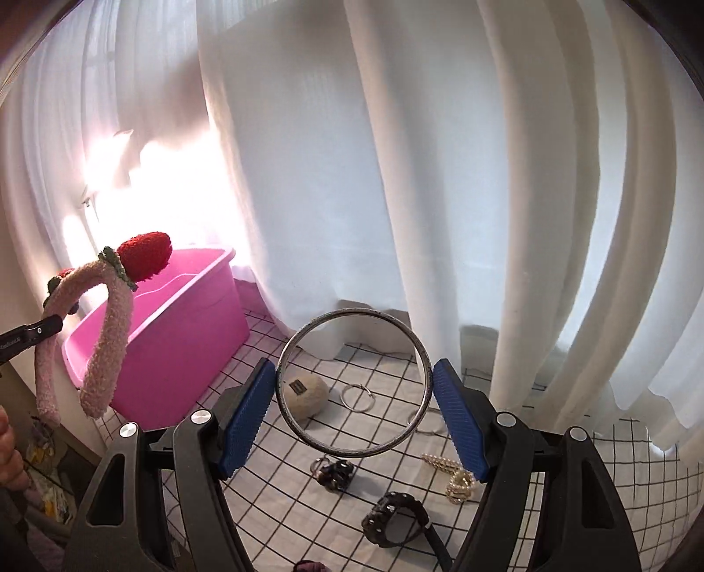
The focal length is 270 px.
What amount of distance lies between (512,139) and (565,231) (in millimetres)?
82

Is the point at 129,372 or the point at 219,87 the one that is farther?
the point at 129,372

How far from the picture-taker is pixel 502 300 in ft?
1.052

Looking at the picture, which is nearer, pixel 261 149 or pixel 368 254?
pixel 261 149

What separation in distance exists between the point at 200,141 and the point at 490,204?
481mm

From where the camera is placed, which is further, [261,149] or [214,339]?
[214,339]

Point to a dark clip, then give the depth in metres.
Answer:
(335, 473), 0.274 metres

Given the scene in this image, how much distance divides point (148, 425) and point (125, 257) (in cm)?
28.9

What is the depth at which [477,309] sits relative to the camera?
1.128 ft

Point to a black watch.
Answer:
(396, 519)

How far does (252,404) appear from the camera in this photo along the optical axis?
0.271ft

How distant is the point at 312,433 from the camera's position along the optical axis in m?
0.346

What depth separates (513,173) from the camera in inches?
6.03

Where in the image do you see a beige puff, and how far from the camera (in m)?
[306,394], 0.357 m

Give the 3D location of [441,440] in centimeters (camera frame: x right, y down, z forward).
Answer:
(11.5, 18.6, 31.1)

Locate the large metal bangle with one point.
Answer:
(354, 383)

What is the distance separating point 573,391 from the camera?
21.2cm

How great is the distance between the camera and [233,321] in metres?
0.473

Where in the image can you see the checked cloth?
[621, 483]

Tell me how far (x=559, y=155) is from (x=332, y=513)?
41.3 centimetres

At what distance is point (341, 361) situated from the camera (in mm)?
451

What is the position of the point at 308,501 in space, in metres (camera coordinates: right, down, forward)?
(-0.056, 0.248, 0.262)
